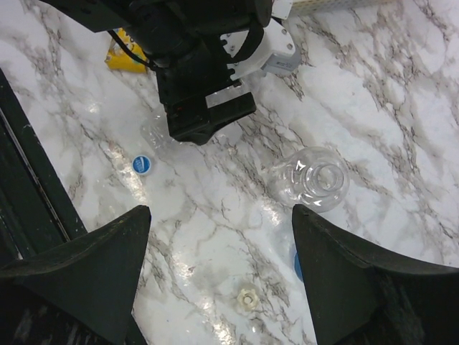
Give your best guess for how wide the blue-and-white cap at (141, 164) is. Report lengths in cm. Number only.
2.7
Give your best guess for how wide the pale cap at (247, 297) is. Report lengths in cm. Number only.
2.7
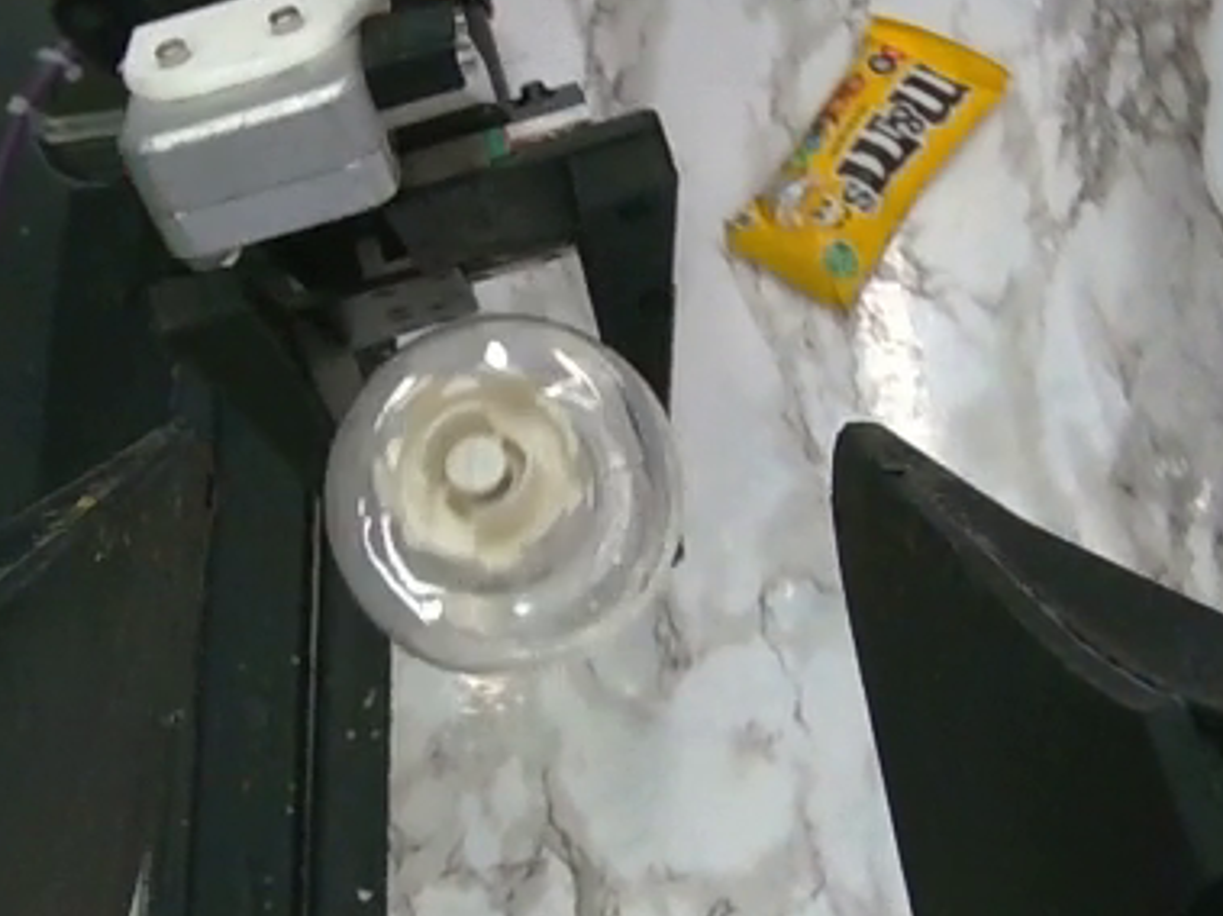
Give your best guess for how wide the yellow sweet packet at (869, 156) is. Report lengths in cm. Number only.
5.3
